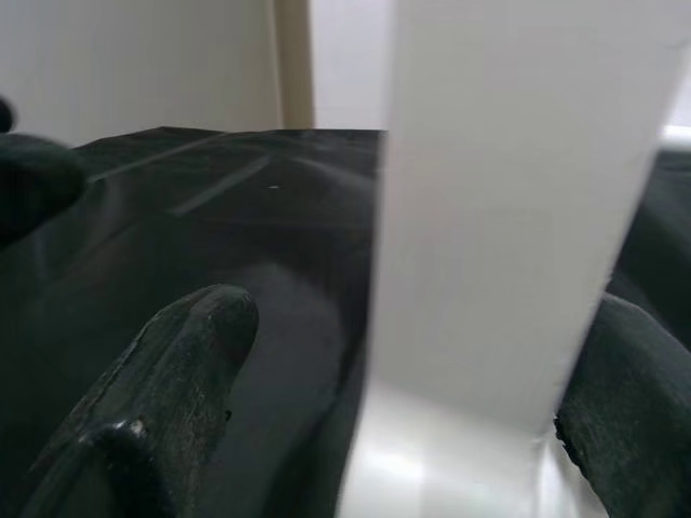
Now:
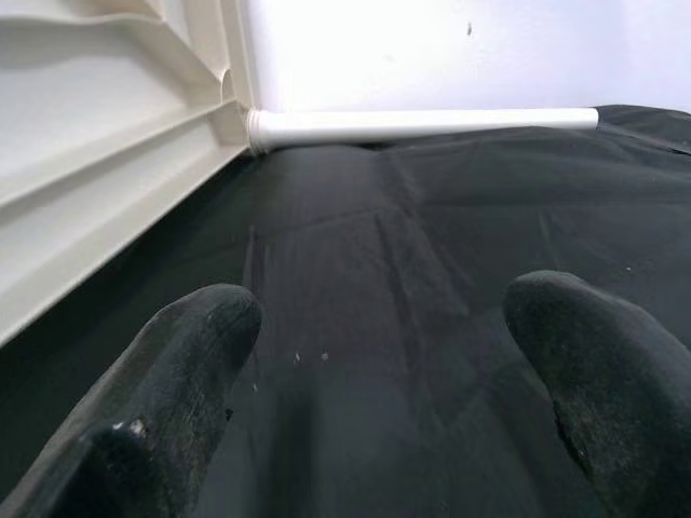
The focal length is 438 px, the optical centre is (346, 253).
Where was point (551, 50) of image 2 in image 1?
out of view
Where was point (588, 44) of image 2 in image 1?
out of view
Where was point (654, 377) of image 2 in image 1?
on the gripper
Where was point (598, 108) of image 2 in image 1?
out of view
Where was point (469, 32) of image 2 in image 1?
out of view
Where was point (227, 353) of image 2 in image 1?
on the gripper
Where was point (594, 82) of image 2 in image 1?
out of view
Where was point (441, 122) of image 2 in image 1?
out of view
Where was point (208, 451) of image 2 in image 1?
on the gripper
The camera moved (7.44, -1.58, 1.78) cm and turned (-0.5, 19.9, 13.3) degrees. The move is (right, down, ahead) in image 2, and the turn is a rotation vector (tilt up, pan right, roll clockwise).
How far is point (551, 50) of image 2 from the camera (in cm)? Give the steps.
In image 1: out of view, so can't triangulate
Depth ≈ 53.7 cm
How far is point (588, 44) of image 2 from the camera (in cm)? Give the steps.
In image 1: out of view, so can't triangulate
Depth ≈ 53.5 cm
